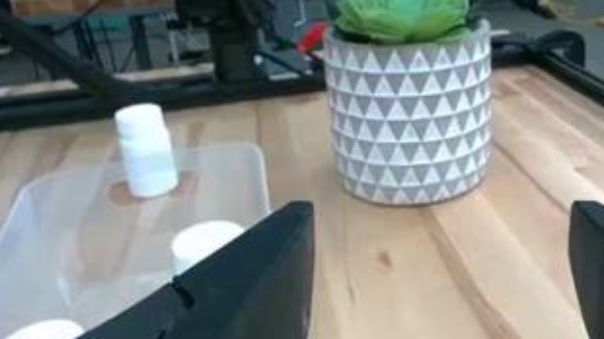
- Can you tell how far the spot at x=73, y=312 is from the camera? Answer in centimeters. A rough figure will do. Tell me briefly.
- I'd say 42 centimetres.
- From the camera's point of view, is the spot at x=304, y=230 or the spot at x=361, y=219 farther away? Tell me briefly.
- The spot at x=361, y=219 is further away.
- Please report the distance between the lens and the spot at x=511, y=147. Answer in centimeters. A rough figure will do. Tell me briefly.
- It's about 56 centimetres away.
